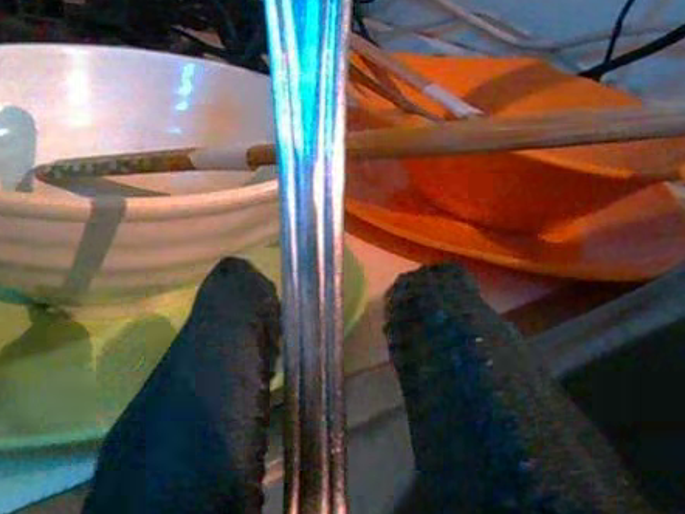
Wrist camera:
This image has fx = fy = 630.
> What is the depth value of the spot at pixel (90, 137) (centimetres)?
Roughly 27.1 centimetres from the viewpoint.
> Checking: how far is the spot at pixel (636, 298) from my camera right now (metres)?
0.303 metres or so.
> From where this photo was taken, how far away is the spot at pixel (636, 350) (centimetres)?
Around 28.6 centimetres.
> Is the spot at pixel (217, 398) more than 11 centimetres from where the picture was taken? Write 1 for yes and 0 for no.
0
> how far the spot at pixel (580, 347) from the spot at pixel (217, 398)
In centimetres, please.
Best guess: 22.6 centimetres.
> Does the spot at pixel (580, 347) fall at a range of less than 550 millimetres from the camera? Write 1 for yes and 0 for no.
1
